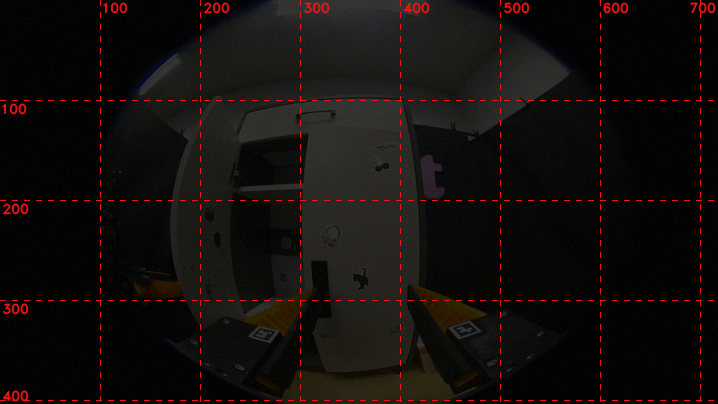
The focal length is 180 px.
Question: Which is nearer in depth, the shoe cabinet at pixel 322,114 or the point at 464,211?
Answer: The shoe cabinet at pixel 322,114

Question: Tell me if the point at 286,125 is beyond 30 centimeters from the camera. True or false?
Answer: True

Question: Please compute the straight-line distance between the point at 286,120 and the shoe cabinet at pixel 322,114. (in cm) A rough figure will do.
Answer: 11 centimeters

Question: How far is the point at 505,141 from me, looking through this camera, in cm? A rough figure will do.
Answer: 71 centimeters

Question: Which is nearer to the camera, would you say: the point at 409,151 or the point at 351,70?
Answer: The point at 409,151

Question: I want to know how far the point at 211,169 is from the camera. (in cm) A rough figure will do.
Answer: 30 centimeters

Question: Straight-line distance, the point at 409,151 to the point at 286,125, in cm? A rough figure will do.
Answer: 35 centimeters

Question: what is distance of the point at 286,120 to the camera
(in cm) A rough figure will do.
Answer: 44 centimeters

